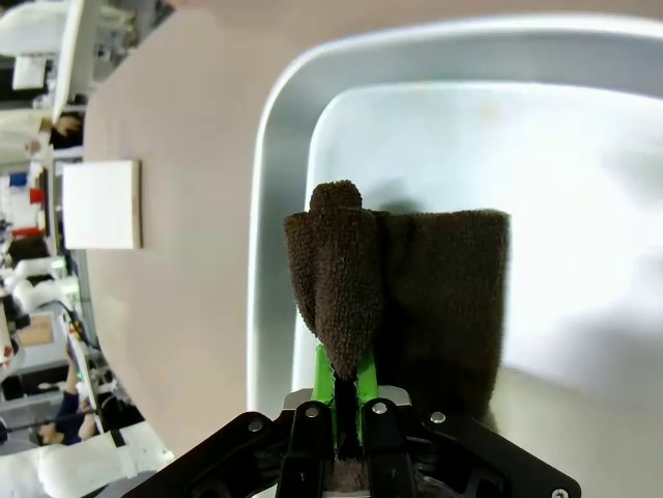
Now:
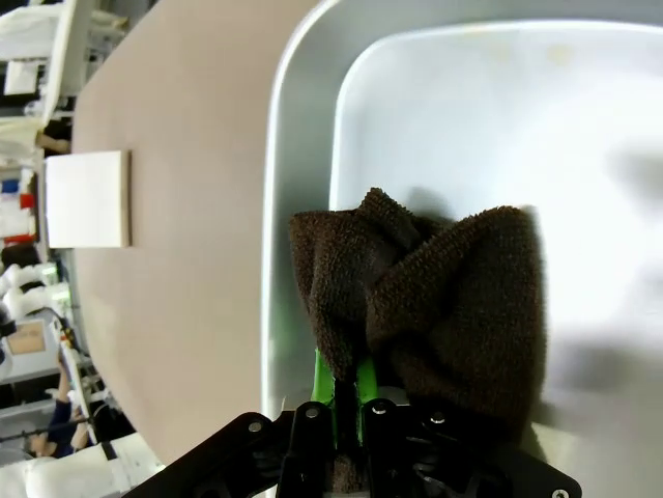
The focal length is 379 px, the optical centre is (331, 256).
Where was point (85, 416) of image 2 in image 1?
[93, 407]
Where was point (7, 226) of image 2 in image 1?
[15, 219]
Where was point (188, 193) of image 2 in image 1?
[193, 206]
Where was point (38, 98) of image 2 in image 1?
[47, 92]
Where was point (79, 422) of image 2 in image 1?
[86, 413]
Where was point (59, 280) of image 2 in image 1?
[68, 274]
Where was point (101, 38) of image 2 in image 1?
[108, 34]
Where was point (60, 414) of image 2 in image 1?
[68, 405]
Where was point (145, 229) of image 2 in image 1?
[155, 234]
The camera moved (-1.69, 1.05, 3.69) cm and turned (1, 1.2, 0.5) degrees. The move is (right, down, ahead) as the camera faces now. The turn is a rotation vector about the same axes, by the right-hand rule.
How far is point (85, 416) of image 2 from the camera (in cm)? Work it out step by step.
In image 1: (93, 407)
Lens distortion: too large to triangulate
Estimated depth ≈ 179.9 cm
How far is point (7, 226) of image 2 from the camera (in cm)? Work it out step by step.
In image 1: (15, 219)
Lens distortion: too large to triangulate
Estimated depth ≈ 382.5 cm
